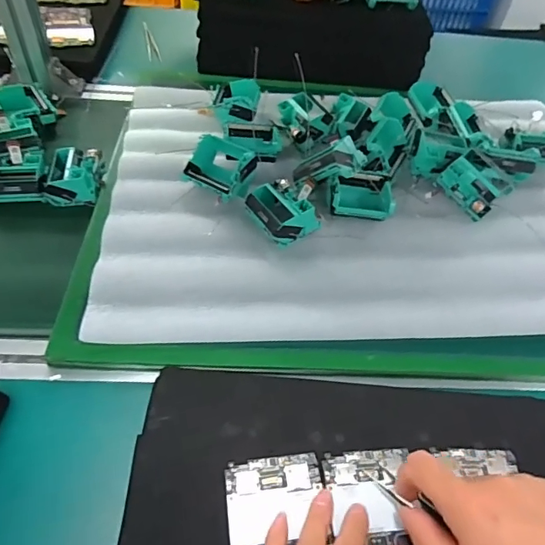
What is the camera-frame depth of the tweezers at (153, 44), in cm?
79.7
